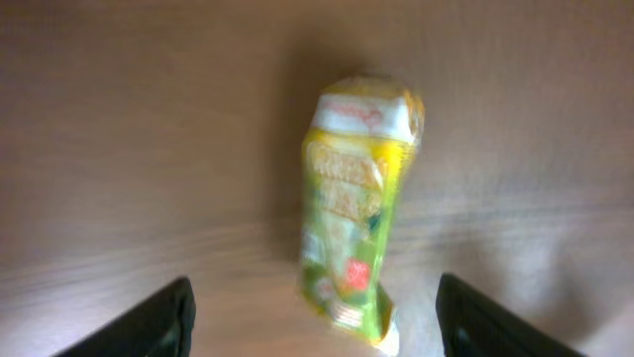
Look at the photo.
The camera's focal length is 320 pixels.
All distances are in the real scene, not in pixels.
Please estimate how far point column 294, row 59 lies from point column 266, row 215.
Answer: 10cm
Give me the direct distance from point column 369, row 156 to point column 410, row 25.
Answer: 10cm
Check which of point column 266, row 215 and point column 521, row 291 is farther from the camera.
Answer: point column 521, row 291
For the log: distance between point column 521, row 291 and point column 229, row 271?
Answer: 22cm
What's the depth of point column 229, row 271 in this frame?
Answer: 21cm
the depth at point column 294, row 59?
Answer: 18cm
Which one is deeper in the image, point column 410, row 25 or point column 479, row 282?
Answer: point column 479, row 282
